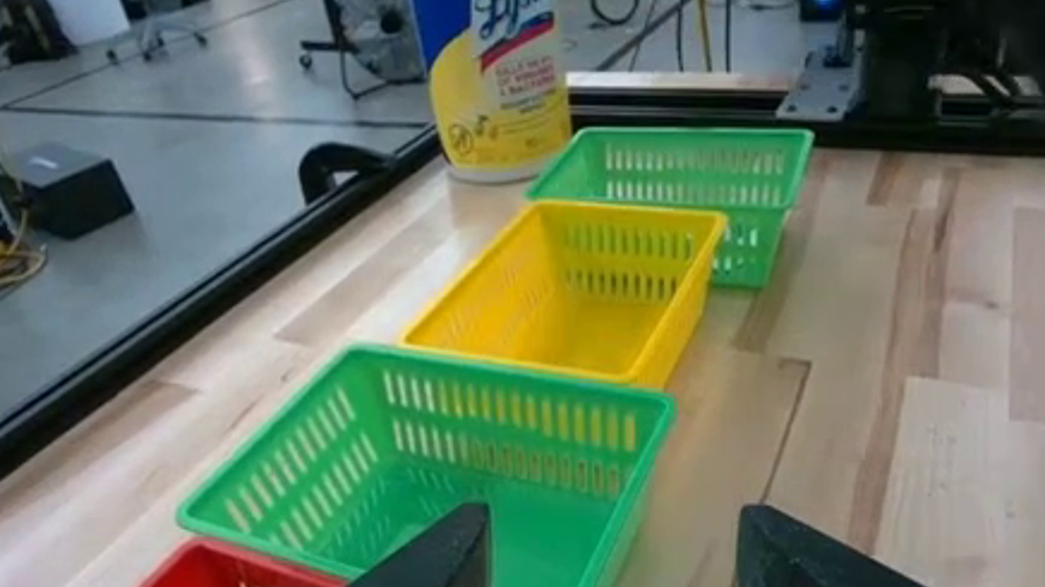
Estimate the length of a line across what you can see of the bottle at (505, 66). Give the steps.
Actual span ≈ 10.0 cm
Opposite edges: (429, 75), (562, 60)
Span in pixels = sqrt((562 - 429)^2 + (75 - 60)^2) = 134 px
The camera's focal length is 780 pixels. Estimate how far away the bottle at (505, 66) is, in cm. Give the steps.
Distance from the camera = focal length * actual span / span in pixels = 780 * 10.0 / 134 = 58.2 cm
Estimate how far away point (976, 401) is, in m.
0.349
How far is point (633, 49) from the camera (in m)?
3.501
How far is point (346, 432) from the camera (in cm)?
33.9
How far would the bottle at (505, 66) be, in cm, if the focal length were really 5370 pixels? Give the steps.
Distance from the camera = focal length * actual span / span in pixels = 5370 * 10.0 / 134 = 400.7 cm
